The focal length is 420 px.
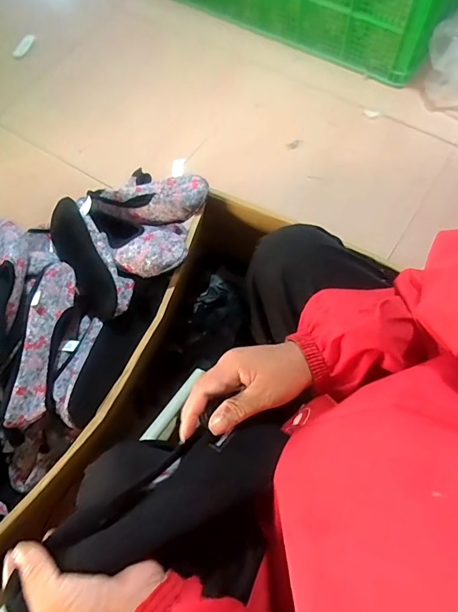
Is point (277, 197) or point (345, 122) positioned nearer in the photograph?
point (345, 122)

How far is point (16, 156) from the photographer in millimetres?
1291

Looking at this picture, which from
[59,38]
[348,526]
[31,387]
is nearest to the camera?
[348,526]

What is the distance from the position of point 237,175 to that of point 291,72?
13.05 inches

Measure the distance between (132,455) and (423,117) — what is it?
1196mm

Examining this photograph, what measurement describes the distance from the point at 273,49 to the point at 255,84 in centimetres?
10.5

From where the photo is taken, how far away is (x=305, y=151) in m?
1.28

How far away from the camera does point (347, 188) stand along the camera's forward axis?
1.31 meters

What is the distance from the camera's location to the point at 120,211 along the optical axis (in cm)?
78.0

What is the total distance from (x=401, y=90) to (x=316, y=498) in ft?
4.10

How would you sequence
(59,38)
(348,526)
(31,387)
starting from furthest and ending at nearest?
1. (59,38)
2. (31,387)
3. (348,526)

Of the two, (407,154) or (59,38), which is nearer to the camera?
(407,154)

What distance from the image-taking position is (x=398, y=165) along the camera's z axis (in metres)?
1.22

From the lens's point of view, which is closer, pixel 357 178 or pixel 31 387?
pixel 31 387

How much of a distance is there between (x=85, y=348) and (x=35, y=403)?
107mm

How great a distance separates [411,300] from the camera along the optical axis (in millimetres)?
422

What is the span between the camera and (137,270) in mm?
689

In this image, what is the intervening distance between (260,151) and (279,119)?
109 mm

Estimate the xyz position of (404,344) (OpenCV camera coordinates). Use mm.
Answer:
(165, 37, 400)

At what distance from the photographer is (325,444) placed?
323 millimetres

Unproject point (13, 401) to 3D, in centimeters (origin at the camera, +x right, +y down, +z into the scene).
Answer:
(-31.6, 14.0, 62.1)

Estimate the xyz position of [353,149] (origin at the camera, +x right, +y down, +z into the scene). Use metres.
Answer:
(0.371, -0.466, 1.258)

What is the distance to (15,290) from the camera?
27.35 inches
